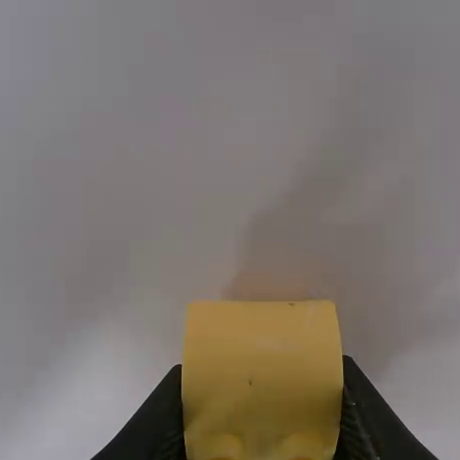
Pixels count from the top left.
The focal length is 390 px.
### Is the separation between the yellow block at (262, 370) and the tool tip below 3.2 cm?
yes

